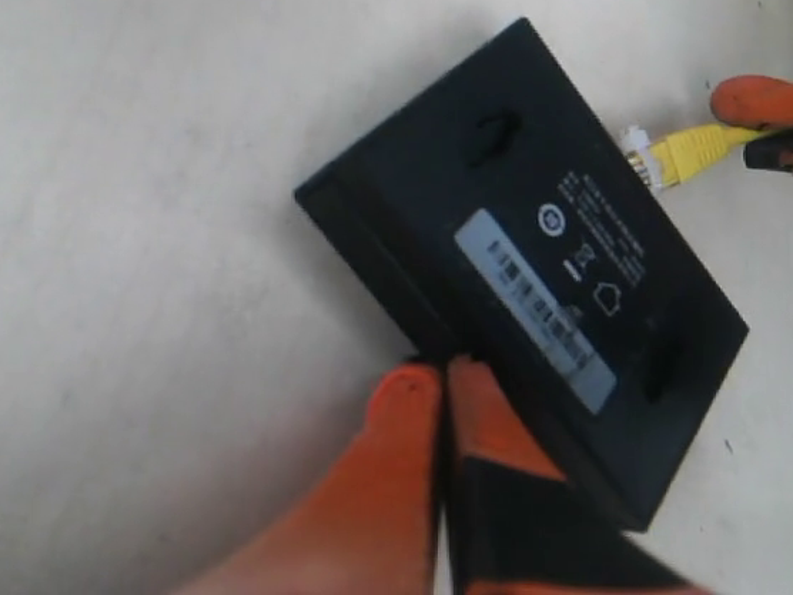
- left or right from the jaws to the black network box at (x=528, y=244): right
- Cam-frame gripper up/down to face the black network box at (x=528, y=244): up
- the black network box at (x=528, y=244) forward offset from fingertips along the tool axis (inches): 0.3
